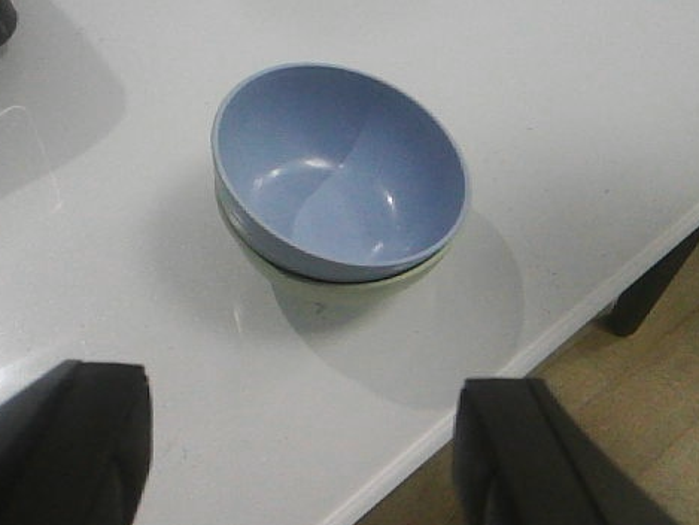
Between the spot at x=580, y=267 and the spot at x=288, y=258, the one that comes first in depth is the spot at x=288, y=258.
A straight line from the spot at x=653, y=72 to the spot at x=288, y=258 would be 329 millimetres long.
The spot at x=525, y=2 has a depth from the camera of 552 millimetres.
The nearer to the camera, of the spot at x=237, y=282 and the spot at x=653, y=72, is the spot at x=237, y=282.
